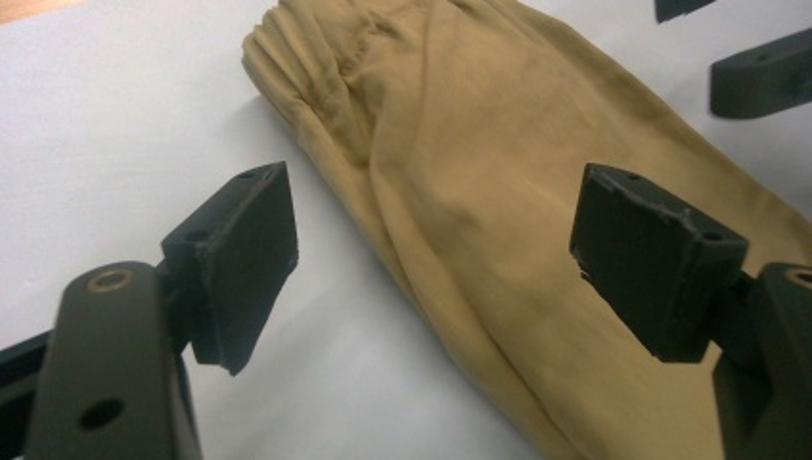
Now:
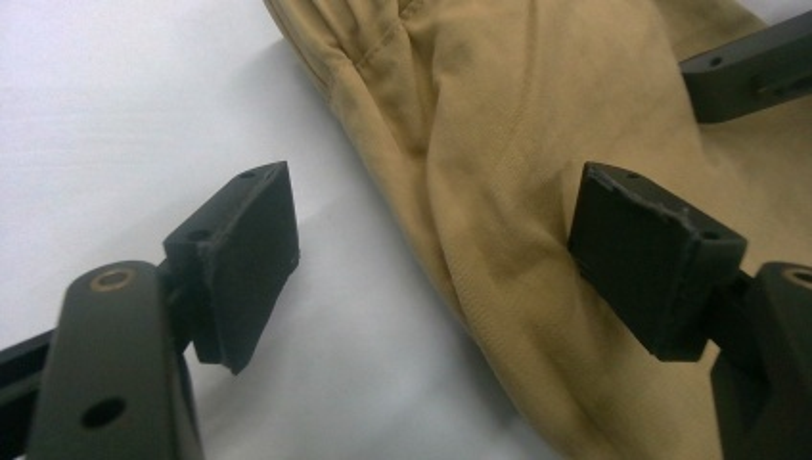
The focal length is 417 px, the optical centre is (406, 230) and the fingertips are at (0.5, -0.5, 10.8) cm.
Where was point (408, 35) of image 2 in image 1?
[346, 85]
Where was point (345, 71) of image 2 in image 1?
[306, 114]
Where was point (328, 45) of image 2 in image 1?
[292, 97]
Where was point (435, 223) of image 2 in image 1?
[380, 209]
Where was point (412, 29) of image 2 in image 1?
[349, 81]
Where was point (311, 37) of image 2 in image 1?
[280, 92]
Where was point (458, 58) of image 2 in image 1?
[380, 94]
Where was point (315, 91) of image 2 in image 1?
[285, 131]
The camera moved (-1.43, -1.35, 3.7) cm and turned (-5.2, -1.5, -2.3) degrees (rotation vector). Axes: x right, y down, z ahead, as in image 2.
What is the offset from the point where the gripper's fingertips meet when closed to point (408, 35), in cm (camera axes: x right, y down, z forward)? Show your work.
Same point in image 1: (346, 85)
Lens distortion: small
With the camera's turn undone = (346, 85) rotated by (5.2, 1.5, 2.3) degrees = (362, 39)
Shift in x = 362 - 408 = -46 px
Pixels from centre = 362 - 406 = -44 px
Depth = (focal length * move right - pixels from centre * move ahead) / shift = (417 * (-1.43) - (-44) * 3.7) / (-46) = (-596.31 - (-162.8)) / (-46) = -433.51 / (-46) = 9.4 cm
Right of the camera = (x - centre x) * depth / focal length = (408 - 406) * 9.4 / 417 = 0.0 cm
Down from the camera = (y - centre y) * depth / focal length = (35 - 230) * 9.4 / 417 = -4.4 cm
From the fingertips = (right, down, depth) - fingertips = (0.0, -4.4, 9.4) - (0.5, -0.5, 10.8) = (-0.5, -3.9, -1.4) cm
Would closing now pinch that exact spot? no
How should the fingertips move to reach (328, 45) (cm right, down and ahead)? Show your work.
Same point in image 1: (292, 97)
Lens distortion: small
With the camera's turn undone = (292, 97) rotated by (5.2, 1.5, 2.3) degrees = (306, 51)
Shift in x = 306 - 328 = -22 px
Pixels from centre = 306 - 406 = -100 px
Depth = (focal length * move right - pixels from centre * move ahead) / shift = (417 * (-1.43) - (-100) * 3.7) / (-22) = (-596.31 - (-370)) / (-22) = -226.31 / (-22) = 10.3 cm
Right of the camera = (x - centre x) * depth / focal length = (328 - 406) * 10.3 / 417 = -1.9 cm
Down from the camera = (y - centre y) * depth / focal length = (45 - 230) * 10.3 / 417 = -4.6 cm
From the fingertips = (right, down, depth) - fingertips = (-1.9, -4.6, 10.3) - (0.5, -0.5, 10.8) = (-2.4, -4.1, -0.5) cm
Would closing now pinch that exact spot? no
